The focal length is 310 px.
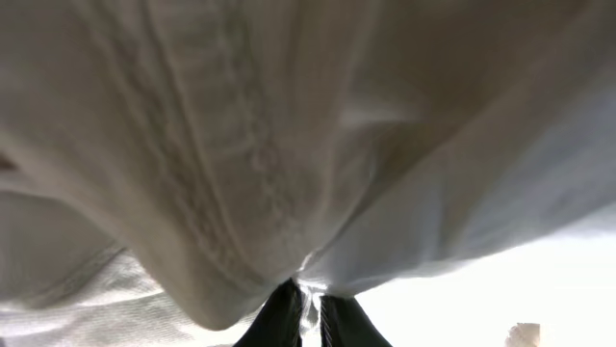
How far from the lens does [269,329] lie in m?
0.060

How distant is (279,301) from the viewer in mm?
71

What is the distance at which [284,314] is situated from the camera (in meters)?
0.066
